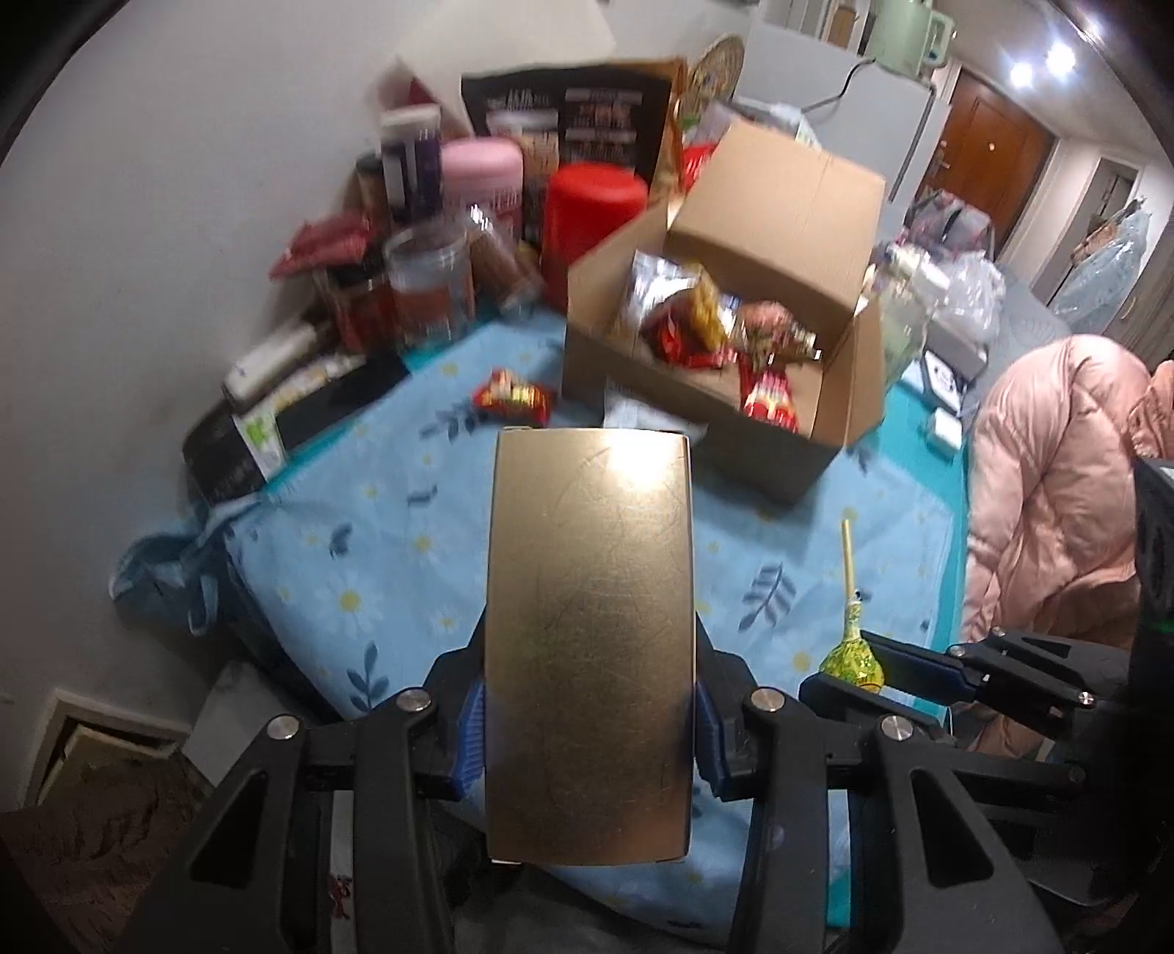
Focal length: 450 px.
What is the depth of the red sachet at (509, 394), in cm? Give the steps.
True size: about 6.2 cm
Endpoints: (483, 386), (552, 408)
Apparent size = sqrt((552 - 483)^2 + (408 - 386)^2) = 72 px
Depth = focal length * true size / apparent size = 450 * 6.2 / 72 = 38.8 cm
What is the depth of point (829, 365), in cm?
44.4
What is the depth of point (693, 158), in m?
0.54
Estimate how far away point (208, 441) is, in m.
0.35
